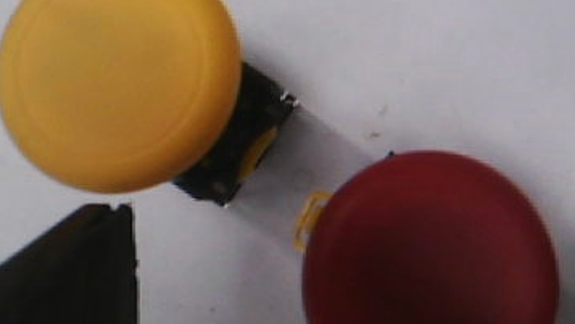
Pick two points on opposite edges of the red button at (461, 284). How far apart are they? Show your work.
Physical span ≈ 3.8 cm
Edges: (303, 284), (558, 284)
Apparent span = 558 − 303 = 255 px
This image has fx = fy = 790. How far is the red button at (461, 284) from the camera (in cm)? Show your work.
Depth = focal length × physical span ÷ apparent span = 790 × 3.8 ÷ 255 = 11.8 cm
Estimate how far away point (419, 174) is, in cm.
12.1
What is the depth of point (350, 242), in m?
0.119
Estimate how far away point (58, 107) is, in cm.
12.4
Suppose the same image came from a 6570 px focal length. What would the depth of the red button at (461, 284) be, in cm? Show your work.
Depth = focal length × physical span ÷ apparent span = 6570 × 3.8 ÷ 255 = 97.9 cm
